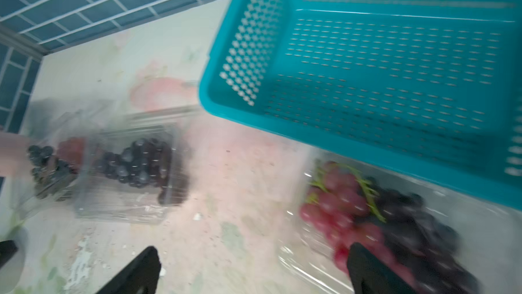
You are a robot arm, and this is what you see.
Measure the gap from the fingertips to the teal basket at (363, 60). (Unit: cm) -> Looks like 29.7 centimetres.
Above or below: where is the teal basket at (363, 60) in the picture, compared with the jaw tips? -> In the picture, the teal basket at (363, 60) is above the jaw tips.
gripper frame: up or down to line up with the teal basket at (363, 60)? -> In the tool frame, pointing straight at the teal basket at (363, 60) requires the gripper to move up.
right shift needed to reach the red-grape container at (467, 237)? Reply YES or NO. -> YES.
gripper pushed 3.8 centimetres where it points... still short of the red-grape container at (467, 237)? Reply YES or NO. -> YES.
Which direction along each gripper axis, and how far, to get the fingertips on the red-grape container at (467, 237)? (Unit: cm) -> It's 23.0 centimetres right, 8.7 centimetres down and 7.9 centimetres forward.
